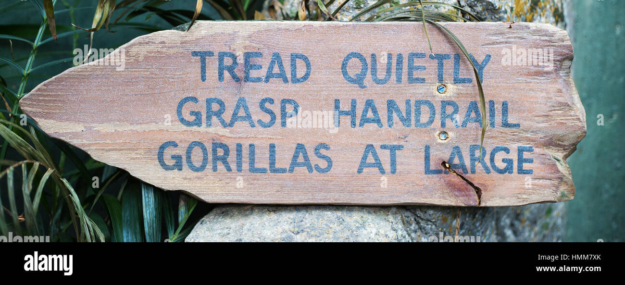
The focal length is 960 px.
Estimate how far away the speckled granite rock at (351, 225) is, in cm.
90.1
